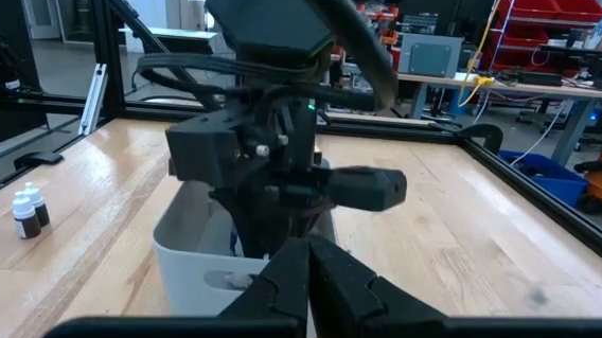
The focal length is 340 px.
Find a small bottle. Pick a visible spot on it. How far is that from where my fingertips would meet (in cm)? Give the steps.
Where the fingertips would meet: pixel (306, 245), depth ≈ 10.9 cm
Small bottle: pixel (28, 226), depth ≈ 34.4 cm
Ahead = object depth − fingertip depth = 34.4 − 10.9 = 23.5 cm
Right of the fingertips ≈ -25.8 cm
Down from the fingertips ≈ 2.1 cm
Distance = √(ahead² + right² + down²) = √(23.5² + (-25.8)² + 2.1²) = 35.0 cm
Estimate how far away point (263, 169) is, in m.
0.228
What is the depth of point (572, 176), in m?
2.270
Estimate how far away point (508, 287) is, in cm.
33.1
